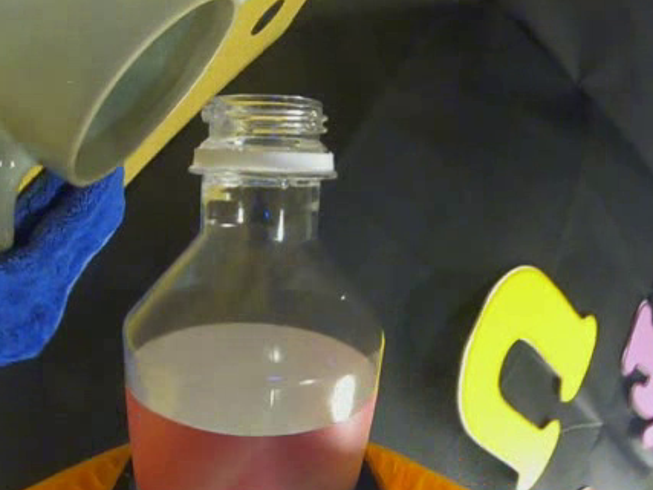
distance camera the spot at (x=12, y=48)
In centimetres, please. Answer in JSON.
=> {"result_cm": 7}
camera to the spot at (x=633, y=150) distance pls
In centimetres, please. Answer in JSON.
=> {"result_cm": 75}
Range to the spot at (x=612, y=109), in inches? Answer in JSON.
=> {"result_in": 28}
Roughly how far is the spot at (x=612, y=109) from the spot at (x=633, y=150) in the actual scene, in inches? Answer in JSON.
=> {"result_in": 4}
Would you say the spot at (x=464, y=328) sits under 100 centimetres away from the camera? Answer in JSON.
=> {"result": true}
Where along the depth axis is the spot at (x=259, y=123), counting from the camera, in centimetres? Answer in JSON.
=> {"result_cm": 9}
